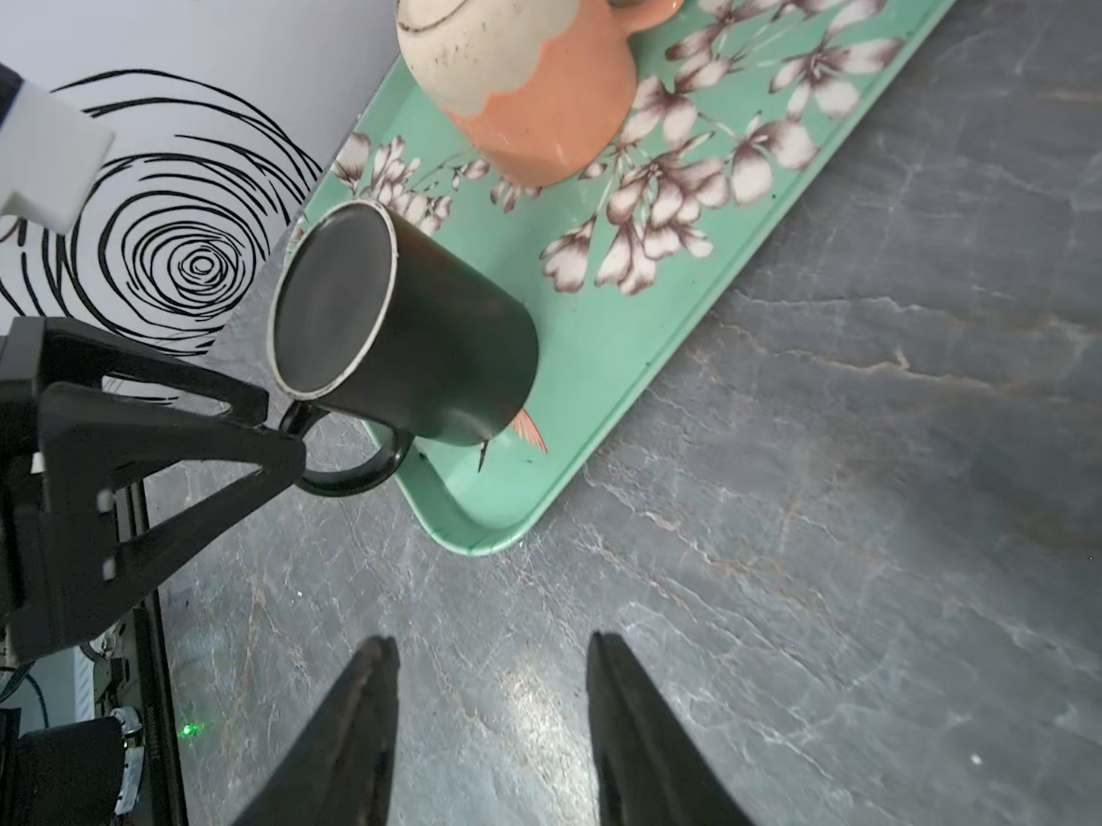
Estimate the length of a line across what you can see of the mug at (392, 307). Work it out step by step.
Real size ~ 9.5 cm
Edge pixels: (366, 201), (426, 438)
Apparent size = sqrt((426 - 366)**2 + (438 - 201)**2) = 244 px
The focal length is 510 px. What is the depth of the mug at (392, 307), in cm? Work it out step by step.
Depth = focal length * real size / apparent size = 510 * 9.5 / 244 = 19.9 cm
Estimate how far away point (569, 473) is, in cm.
20.7
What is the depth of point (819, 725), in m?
0.156
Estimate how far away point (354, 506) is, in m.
0.303
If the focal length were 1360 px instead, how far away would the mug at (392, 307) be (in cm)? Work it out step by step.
Depth = focal length * real size / apparent size = 1360 * 9.5 / 244 = 53.0 cm
